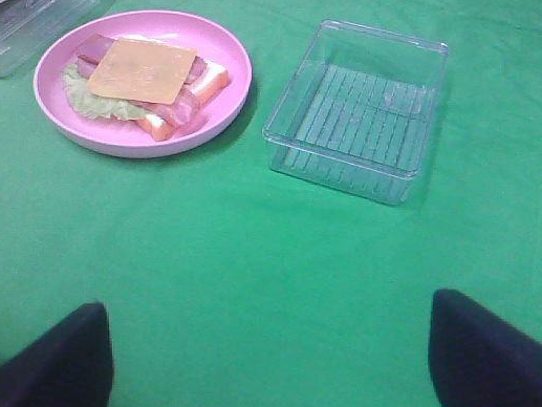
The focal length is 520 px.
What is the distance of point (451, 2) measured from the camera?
0.661m

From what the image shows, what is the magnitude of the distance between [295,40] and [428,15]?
0.175m

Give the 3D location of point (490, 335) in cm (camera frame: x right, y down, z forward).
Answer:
(3.9, 2.3, 9.5)

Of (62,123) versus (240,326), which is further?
(62,123)

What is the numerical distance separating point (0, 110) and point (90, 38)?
11.7cm

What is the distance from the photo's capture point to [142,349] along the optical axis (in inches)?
14.26

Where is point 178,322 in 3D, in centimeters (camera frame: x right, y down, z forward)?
(-6.6, 8.5, 37.5)

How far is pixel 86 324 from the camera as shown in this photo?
0.103m

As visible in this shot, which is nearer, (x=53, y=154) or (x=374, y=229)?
(x=374, y=229)

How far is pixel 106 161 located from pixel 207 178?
9.3 centimetres

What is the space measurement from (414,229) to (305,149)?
0.112 meters

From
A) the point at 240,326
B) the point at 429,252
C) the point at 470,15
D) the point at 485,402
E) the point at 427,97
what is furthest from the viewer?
the point at 470,15

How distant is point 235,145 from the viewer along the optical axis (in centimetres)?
48.9

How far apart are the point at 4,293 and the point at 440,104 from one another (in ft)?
1.421

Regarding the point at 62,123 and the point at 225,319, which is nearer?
the point at 225,319

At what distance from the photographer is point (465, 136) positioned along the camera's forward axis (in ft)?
1.678

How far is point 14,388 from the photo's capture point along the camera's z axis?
0.081 m

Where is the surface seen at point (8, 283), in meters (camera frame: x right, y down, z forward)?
(-0.194, 0.059, 0.389)

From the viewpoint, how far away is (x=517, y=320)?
1.281 ft

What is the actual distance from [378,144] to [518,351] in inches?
16.58

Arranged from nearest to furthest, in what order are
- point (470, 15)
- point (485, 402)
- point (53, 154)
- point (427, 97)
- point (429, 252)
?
1. point (485, 402)
2. point (429, 252)
3. point (53, 154)
4. point (427, 97)
5. point (470, 15)

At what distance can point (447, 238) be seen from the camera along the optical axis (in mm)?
433

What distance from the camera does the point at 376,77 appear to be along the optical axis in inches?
22.13
